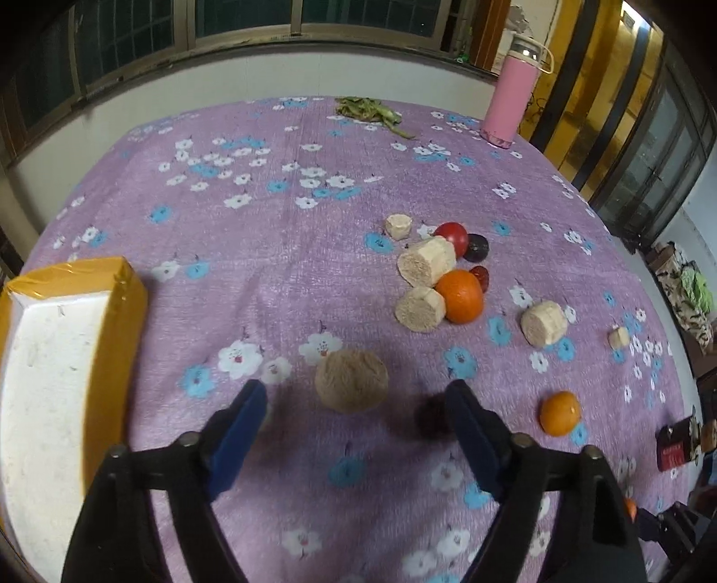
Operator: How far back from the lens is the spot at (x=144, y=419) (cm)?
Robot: 12.0
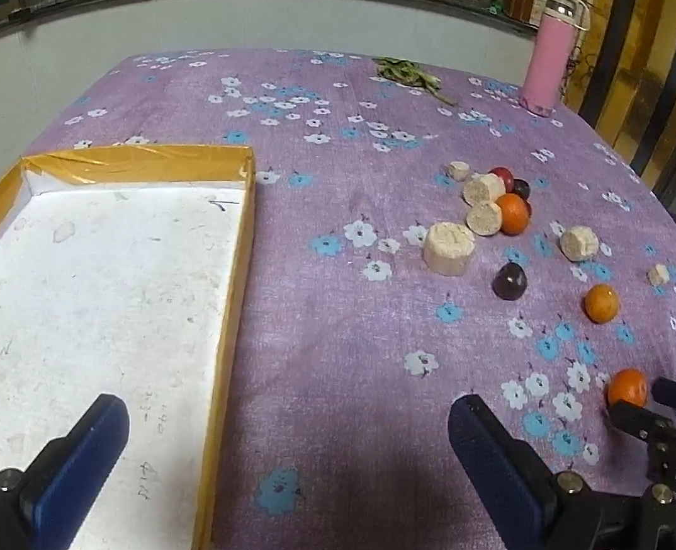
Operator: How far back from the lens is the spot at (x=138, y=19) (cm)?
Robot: 95.6
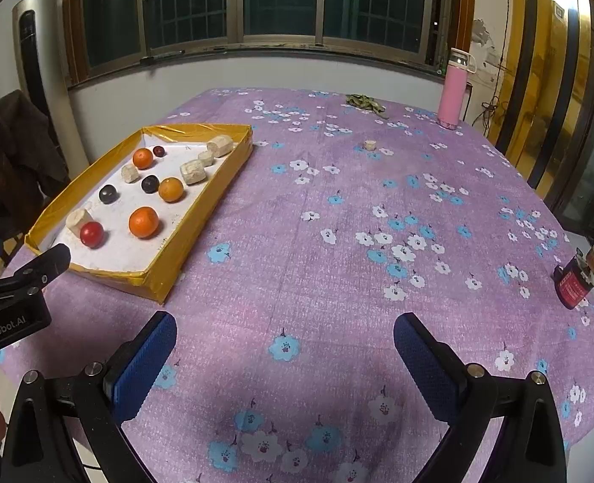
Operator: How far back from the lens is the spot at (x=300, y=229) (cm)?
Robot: 27.5
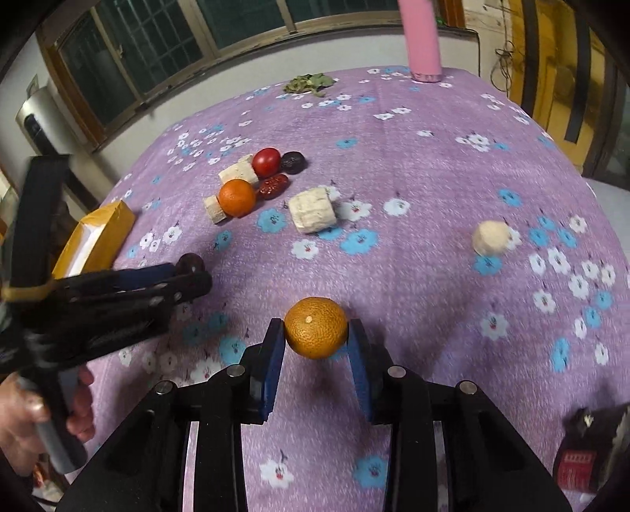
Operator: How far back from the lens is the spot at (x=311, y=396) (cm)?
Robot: 12.1
